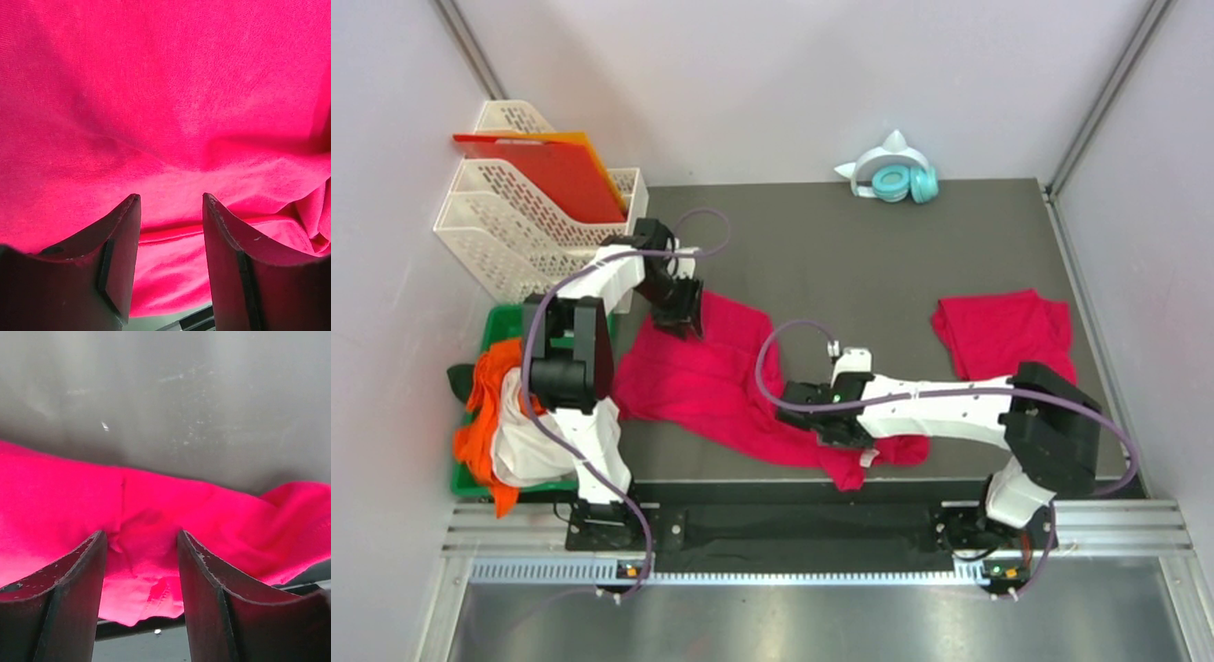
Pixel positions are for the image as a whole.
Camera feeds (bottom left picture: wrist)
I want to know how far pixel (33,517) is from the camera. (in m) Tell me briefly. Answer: The depth of pixel (33,517) is 0.139 m.
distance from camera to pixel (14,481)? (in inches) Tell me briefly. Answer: The camera sees pixel (14,481) at a depth of 5.3 in.
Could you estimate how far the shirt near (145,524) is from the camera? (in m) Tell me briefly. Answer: In this image, the depth of the shirt near (145,524) is roughly 0.153 m.
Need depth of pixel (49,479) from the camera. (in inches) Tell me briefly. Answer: The depth of pixel (49,479) is 5.5 in.
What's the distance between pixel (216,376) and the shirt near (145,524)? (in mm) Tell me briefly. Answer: The distance from pixel (216,376) to the shirt near (145,524) is 95 mm.
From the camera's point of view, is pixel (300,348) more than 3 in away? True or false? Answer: True
